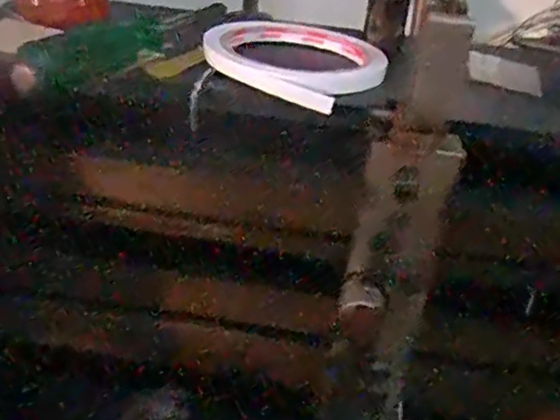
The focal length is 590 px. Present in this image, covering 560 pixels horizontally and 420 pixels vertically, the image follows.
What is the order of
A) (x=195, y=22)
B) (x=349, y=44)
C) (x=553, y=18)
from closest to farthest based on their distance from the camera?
(x=349, y=44)
(x=195, y=22)
(x=553, y=18)

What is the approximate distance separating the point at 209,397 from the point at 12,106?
0.720 ft

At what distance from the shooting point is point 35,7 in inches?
14.00

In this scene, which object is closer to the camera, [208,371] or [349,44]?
[349,44]

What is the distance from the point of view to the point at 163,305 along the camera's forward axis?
38.9cm

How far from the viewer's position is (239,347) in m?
0.39

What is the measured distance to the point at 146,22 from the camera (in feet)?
1.24

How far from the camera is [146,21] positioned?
1.242 ft

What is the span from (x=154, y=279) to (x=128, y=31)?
0.522 feet

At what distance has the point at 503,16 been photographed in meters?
0.68

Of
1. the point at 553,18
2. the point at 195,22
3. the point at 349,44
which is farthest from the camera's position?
the point at 553,18

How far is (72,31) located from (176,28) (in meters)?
0.06

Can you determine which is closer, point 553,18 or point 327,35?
point 327,35

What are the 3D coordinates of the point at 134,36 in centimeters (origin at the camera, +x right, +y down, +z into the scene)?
(-9.2, -11.0, 37.5)

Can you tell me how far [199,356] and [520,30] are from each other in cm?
35.3

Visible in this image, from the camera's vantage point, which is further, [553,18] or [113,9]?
[553,18]

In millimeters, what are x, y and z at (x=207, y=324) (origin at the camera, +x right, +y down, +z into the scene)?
(-48, 76, 391)

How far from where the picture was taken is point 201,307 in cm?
39.2

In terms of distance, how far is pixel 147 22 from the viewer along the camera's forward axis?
14.91 inches

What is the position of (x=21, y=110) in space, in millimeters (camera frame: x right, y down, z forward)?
(-156, -60, 357)

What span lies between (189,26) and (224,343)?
208 millimetres

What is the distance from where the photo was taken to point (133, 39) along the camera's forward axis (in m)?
0.37

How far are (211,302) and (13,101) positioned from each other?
6.87 inches
